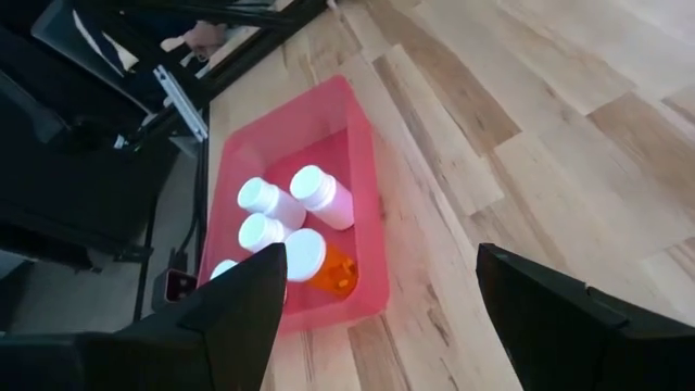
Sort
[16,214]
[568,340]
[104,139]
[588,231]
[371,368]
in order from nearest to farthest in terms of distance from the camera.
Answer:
[568,340] < [588,231] < [371,368] < [104,139] < [16,214]

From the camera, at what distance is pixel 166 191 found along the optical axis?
256.3cm

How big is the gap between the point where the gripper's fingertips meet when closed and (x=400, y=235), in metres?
0.228

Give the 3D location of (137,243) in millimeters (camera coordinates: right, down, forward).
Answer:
(-1486, 326, 2406)

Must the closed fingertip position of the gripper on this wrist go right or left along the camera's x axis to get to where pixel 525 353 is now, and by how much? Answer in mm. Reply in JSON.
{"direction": "right", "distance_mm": 30}

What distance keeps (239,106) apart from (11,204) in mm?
2032

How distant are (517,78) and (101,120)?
785mm

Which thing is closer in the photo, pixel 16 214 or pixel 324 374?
pixel 324 374

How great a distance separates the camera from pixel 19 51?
1777 millimetres

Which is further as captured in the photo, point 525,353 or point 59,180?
point 59,180

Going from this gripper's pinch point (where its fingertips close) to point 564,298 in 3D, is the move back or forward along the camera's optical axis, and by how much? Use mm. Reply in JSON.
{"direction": "back", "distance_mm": 39}

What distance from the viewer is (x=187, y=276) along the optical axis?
428mm

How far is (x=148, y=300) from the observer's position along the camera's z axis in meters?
2.056

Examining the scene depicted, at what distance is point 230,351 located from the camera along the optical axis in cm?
6.8

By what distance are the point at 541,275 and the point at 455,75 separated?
13.85 inches

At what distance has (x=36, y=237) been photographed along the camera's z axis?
230.7cm

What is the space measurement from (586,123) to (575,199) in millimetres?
70

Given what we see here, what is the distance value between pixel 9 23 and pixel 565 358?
2.600m

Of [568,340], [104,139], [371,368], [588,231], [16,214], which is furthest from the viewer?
[16,214]

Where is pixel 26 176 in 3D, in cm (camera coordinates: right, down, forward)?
(-179.8, -10.9, 191.8)

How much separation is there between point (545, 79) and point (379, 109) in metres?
0.181

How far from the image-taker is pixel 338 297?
339 mm

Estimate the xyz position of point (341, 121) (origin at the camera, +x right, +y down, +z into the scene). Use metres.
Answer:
(-0.015, -0.093, 0.438)

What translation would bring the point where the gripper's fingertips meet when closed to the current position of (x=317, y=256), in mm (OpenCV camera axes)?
(-40, 31, 179)

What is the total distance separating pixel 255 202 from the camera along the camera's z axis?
14.11 inches

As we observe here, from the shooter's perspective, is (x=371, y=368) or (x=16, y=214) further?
(x=16, y=214)

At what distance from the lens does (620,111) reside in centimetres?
27.9
